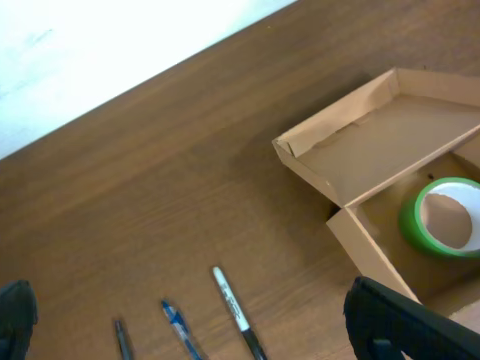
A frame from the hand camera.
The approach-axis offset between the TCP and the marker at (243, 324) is 22.2cm.
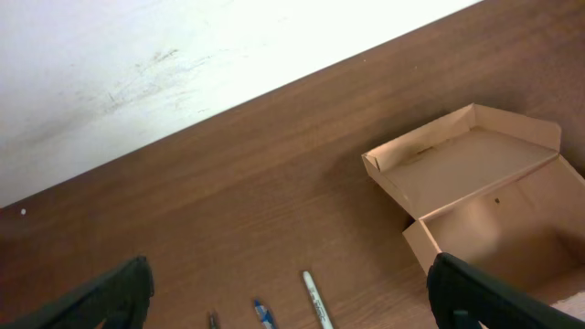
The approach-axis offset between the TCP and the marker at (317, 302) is 22.6cm.
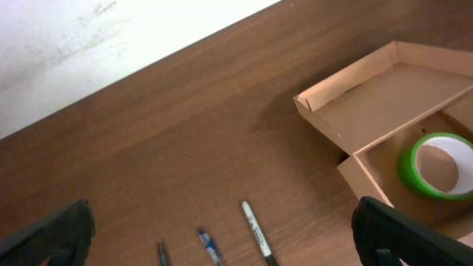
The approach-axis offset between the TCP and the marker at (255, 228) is 23.6cm.
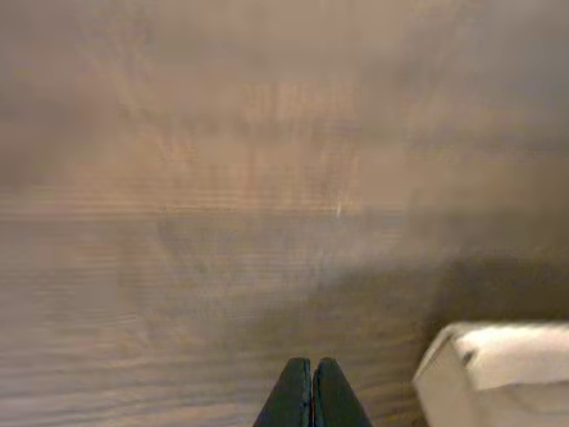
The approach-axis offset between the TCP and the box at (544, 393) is 7.8cm.
